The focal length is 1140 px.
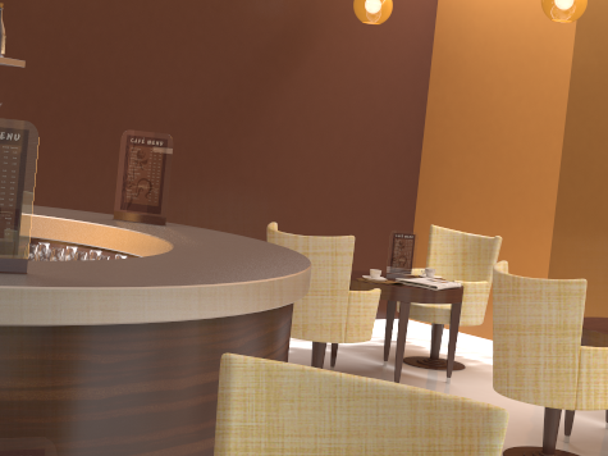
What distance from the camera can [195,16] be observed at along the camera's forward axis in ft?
26.4

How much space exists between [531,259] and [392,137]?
1.63 meters

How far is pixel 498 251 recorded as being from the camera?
8.29 m

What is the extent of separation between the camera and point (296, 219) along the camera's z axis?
9.04 metres

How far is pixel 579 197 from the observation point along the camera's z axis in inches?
339

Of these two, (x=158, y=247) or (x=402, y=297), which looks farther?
(x=402, y=297)

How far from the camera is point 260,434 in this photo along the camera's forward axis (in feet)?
8.99

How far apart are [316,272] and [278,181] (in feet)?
6.88

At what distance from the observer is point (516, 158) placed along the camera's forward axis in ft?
29.8

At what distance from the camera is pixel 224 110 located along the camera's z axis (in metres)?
8.37

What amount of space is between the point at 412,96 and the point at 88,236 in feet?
17.2

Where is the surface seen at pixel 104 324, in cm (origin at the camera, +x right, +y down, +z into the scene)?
(-53, 26, 312)

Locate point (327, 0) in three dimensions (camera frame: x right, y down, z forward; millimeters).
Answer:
(185, -1800, 8975)

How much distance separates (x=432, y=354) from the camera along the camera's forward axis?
846cm

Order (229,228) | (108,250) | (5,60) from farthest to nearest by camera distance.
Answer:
(229,228) > (5,60) > (108,250)

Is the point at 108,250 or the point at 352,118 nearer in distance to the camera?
the point at 108,250

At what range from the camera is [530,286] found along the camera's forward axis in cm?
562

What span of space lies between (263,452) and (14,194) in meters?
1.01

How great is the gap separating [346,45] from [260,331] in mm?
5792

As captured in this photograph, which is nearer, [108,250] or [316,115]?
[108,250]

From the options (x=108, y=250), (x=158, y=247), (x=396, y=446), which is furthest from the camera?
(x=108, y=250)

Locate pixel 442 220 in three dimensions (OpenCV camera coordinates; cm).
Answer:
(119, -6, 970)

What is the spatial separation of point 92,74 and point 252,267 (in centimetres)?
385
